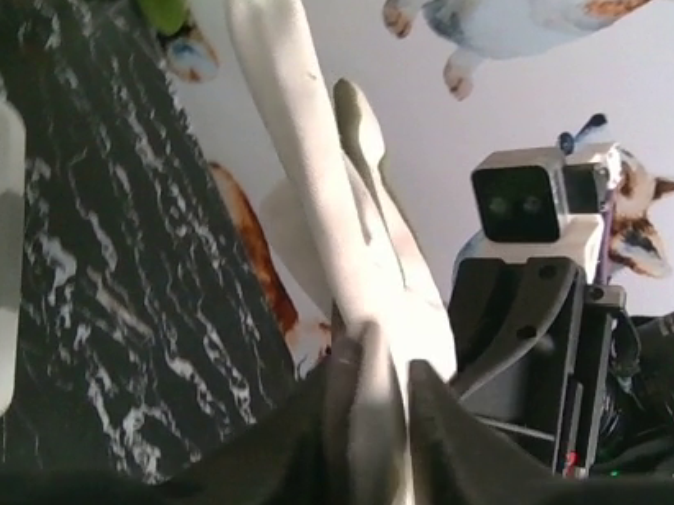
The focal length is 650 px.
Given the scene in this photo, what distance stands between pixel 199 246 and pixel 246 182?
0.173m

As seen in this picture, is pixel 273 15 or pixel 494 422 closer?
pixel 273 15

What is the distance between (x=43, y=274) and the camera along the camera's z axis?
49.6 centimetres

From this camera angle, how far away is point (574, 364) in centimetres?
26.4

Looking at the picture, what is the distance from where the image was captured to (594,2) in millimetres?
637

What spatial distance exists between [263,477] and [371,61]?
71.2 cm

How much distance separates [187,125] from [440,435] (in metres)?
0.709

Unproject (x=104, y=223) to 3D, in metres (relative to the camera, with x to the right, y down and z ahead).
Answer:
(-0.202, -0.024, 0.574)

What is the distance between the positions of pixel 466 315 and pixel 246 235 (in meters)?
0.556

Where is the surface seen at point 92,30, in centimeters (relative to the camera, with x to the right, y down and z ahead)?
(-24.7, -22.5, 68.0)

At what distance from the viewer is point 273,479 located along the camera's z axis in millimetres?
77

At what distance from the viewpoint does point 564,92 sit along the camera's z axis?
657mm

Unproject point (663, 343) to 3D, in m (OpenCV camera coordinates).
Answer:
(0.167, 0.046, 0.316)

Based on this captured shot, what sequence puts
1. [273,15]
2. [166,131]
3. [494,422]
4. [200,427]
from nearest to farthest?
[273,15]
[494,422]
[200,427]
[166,131]

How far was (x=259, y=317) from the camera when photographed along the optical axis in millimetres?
714

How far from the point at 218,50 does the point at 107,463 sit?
543mm

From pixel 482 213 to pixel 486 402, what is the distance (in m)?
0.110

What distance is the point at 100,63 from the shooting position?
670 millimetres

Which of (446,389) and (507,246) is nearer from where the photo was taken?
(446,389)

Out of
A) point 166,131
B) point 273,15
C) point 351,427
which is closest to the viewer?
point 351,427

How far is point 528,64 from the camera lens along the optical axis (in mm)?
670

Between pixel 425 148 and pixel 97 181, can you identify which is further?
pixel 425 148

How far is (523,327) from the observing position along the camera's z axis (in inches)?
9.92
